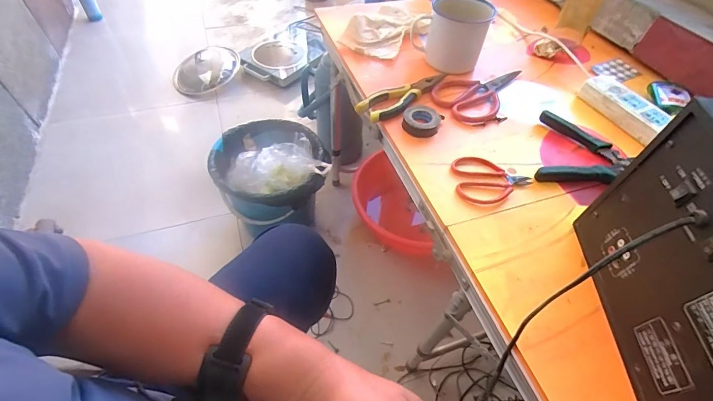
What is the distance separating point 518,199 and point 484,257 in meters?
0.10

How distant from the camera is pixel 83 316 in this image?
0.27m

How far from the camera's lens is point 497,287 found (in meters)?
0.39

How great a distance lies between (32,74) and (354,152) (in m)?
1.11

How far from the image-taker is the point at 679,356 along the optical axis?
0.952 feet

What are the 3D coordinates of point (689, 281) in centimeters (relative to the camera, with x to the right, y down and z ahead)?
(26.6, 6.5, 28.6)

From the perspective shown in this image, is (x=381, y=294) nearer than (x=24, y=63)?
Yes

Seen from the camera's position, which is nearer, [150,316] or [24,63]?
[150,316]

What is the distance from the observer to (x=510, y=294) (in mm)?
380

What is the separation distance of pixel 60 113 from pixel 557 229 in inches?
62.42

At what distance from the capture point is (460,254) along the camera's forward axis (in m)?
0.42

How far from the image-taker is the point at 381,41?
0.67 metres

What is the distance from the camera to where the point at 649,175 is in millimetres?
335

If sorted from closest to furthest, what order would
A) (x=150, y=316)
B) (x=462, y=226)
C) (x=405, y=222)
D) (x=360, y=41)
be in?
(x=150, y=316) → (x=462, y=226) → (x=360, y=41) → (x=405, y=222)

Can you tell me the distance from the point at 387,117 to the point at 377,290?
0.55m

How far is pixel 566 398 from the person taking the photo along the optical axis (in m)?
0.33

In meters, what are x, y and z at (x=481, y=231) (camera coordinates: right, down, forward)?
(0.150, 0.037, 0.429)

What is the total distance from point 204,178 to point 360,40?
3.361 feet

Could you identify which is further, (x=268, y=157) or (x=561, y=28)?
(x=268, y=157)

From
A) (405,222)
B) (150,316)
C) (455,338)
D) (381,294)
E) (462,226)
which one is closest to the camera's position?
(150,316)

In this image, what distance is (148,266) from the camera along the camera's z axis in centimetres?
28.8

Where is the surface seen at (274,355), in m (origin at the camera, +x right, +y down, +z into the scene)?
(-0.064, 0.121, 0.281)

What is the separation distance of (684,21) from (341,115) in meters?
0.71
